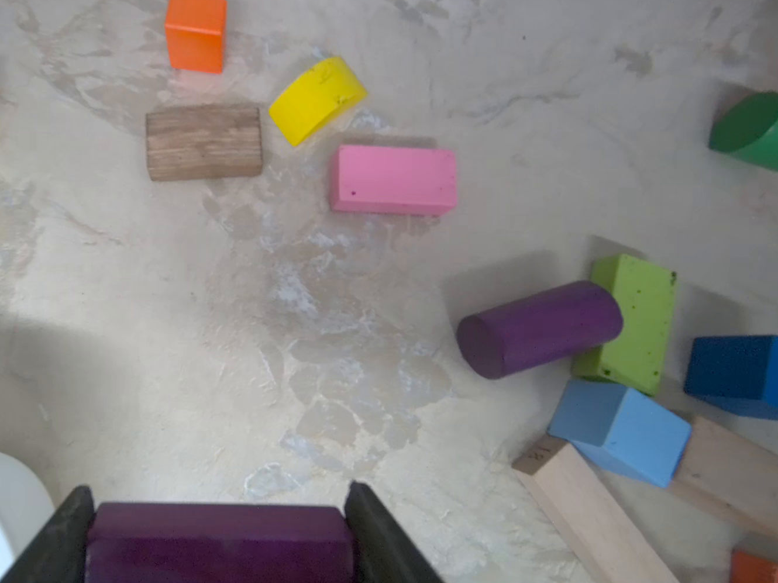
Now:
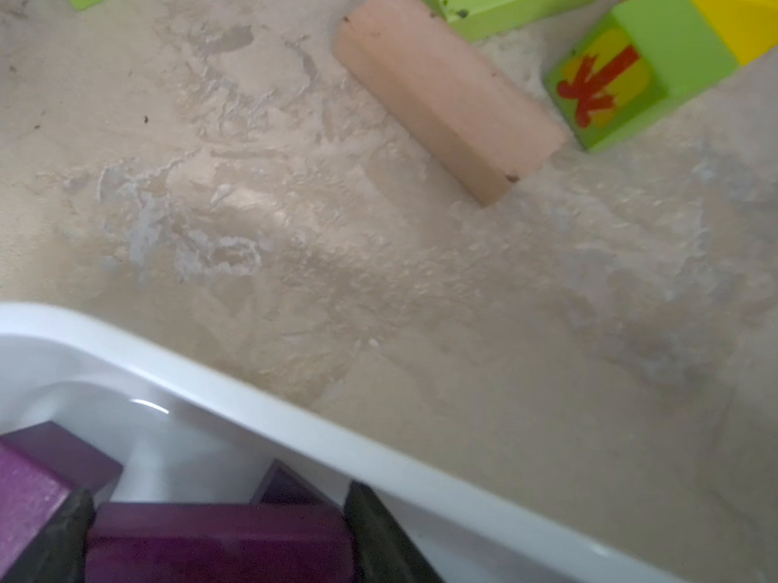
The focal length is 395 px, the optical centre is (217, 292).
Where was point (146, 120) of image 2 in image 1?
out of view
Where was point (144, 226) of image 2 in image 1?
out of view
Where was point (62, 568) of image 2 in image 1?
on the gripper
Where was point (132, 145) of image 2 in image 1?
out of view
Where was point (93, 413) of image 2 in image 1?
out of view
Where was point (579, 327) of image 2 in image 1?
out of view
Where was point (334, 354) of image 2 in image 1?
out of view
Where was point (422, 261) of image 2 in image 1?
out of view
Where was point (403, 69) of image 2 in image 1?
out of view
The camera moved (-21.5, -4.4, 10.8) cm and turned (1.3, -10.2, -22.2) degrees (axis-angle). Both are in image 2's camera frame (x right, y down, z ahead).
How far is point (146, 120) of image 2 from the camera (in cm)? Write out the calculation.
In image 1: out of view, so can't triangulate
Depth ~ 15.0 cm
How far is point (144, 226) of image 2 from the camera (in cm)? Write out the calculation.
In image 1: out of view, so can't triangulate
Depth ~ 14.2 cm
